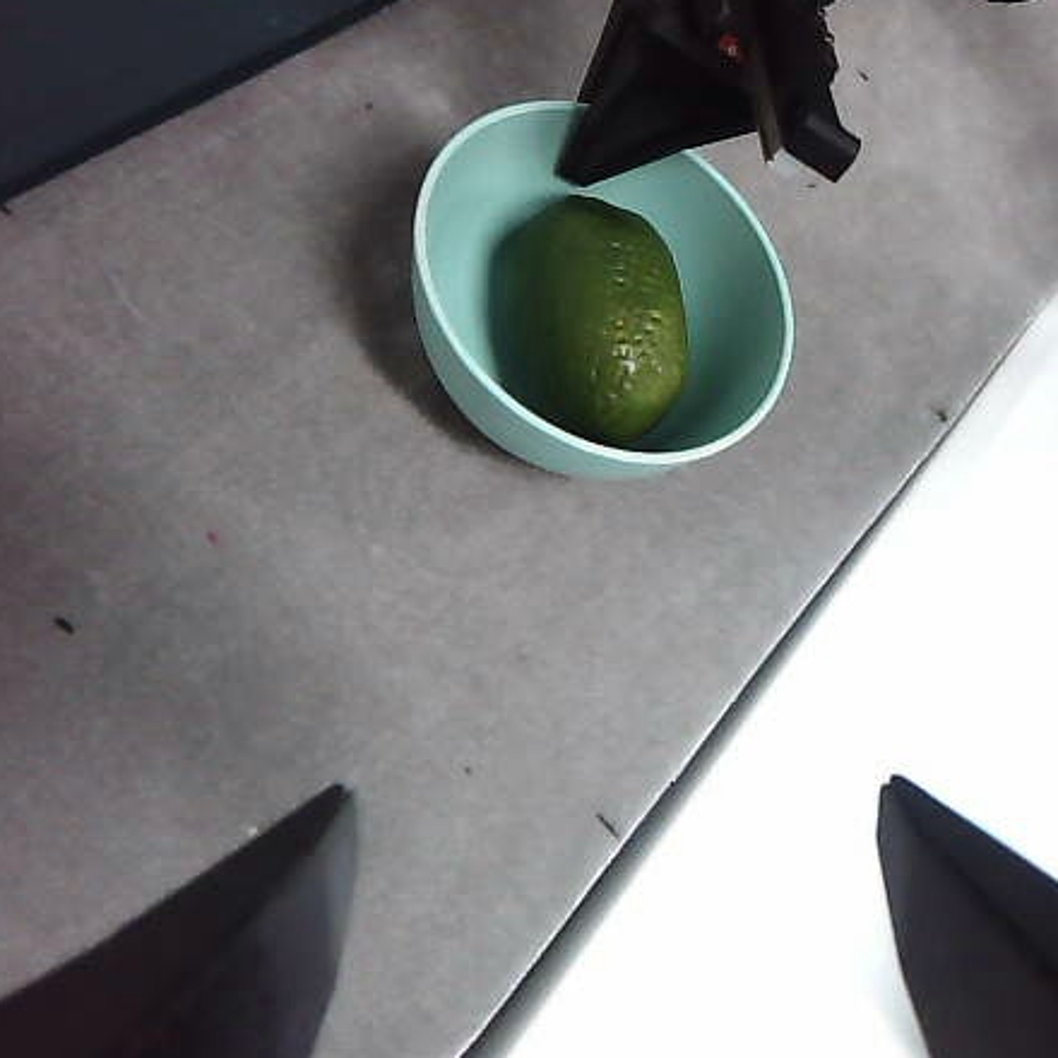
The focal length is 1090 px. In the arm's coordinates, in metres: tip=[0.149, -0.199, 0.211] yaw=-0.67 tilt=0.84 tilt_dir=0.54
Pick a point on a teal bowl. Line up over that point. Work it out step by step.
Teal bowl: pixel (489, 181)
Spot straight below the gripper: (360, 939)
Offset right in the picture ≈ 0.012 m
Offset up in the picture ≈ 0.217 m
Picture right, in the arm's axes = (cos(yaw), sin(yaw)) = (cos(-0.67), sin(-0.67)) = (0.784, -0.621)
Picture up, in the arm's axes = (-sin(yaw), cos(yaw)) = (0.621, 0.784)
Move = offset right * picture right + offset up * picture up = 0.012 * (0.784, -0.621) + 0.217 * (0.621, 0.784) = (0.144, 0.163) m
Goal = tip + move = (0.149, -0.199) + (0.144, 0.163) = (0.293, -0.036) m
Distance to move = sqrt(0.144^2 + 0.163^2) = 0.217 m
Lined up already (within 0.02 m)? 0.217 >= 0.02, so no
